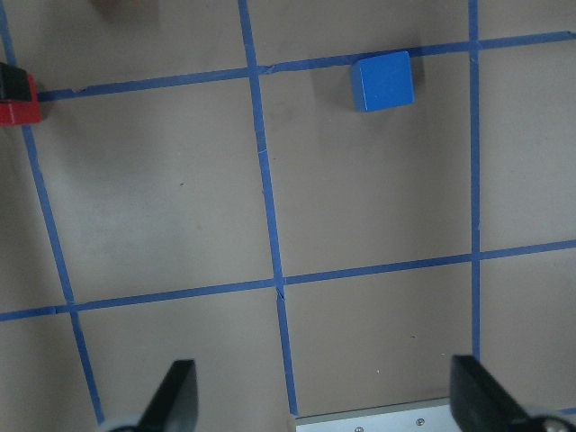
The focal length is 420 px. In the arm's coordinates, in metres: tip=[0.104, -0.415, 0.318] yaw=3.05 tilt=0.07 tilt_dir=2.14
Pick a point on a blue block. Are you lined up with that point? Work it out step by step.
Blue block: pixel (382, 85)
Where the gripper would land: (288, 219)
Error right in the image ≈ 0.093 m
Error up in the image ≈ 0.138 m
Image right, in the arm's axes = (cos(yaw), sin(yaw)) = (cos(3.05), sin(3.05)) = (-0.996, 0.091)
Image up, in the arm's axes = (-sin(yaw), cos(yaw)) = (-0.091, -0.996)
Move = error right * image right + error up * image up = 0.093 * (-0.996, 0.091) + 0.138 * (-0.091, -0.996) = (-0.105, -0.129) m
Goal = tip + move = (0.104, -0.415) + (-0.105, -0.129) = (-0.001, -0.544) m
Distance to move = sqrt((-0.105)^2 + (-0.129)^2) = 0.166 m
Lined up (within 0.02 m)? 0.166 >= 0.02, so no
